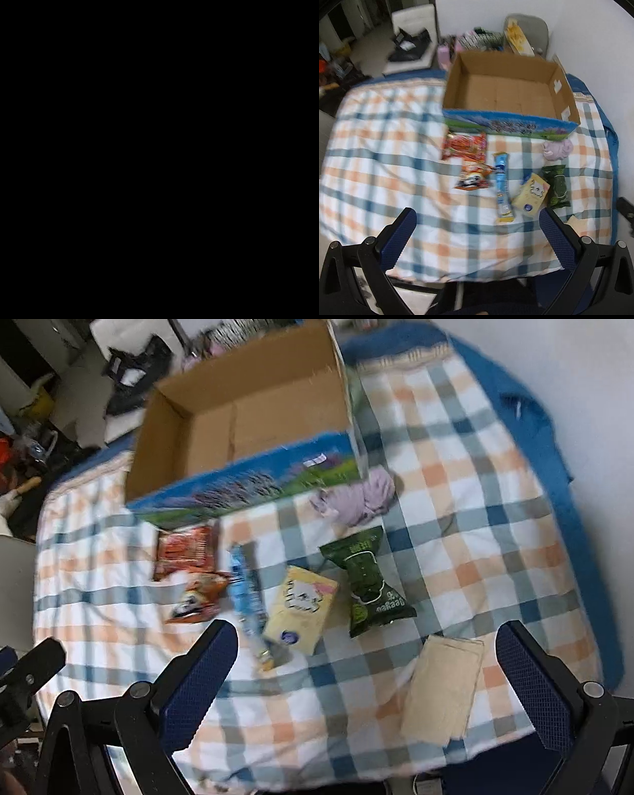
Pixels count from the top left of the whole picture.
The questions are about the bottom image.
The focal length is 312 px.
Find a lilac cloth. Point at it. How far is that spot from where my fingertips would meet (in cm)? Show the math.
Where the fingertips would meet: pixel (366, 618), depth ≈ 12.9 cm
Lilac cloth: pixel (359, 498), depth ≈ 41.0 cm
Ahead = object depth - fingertip depth = 41.0 - 12.9 = 28.1 cm
Right of the fingertips ≈ -0.7 cm
Down from the fingertips ≈ -8.2 cm
Straight-line distance = √(ahead² + right² + down²) = √(28.1² + (-0.7)² + (-8.2)²) = 29.3 cm
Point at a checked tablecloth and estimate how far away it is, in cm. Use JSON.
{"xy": [469, 513], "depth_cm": 41.8}
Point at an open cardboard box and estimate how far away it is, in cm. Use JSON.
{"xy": [249, 432], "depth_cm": 48.7}
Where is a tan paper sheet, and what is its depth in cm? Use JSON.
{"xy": [443, 694], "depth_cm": 34.7}
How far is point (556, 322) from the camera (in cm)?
32.7
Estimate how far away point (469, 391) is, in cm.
44.6
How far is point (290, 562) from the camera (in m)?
0.41
